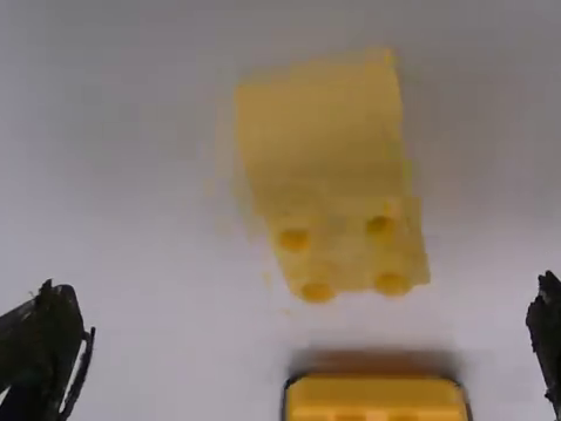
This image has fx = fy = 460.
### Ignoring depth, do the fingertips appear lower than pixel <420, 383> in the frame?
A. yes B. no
B

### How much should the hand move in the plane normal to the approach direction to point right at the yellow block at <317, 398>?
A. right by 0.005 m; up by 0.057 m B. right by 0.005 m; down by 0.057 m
B

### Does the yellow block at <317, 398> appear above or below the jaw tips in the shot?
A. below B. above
A

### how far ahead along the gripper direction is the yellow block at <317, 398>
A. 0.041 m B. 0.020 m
B

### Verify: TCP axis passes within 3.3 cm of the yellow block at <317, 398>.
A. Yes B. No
B

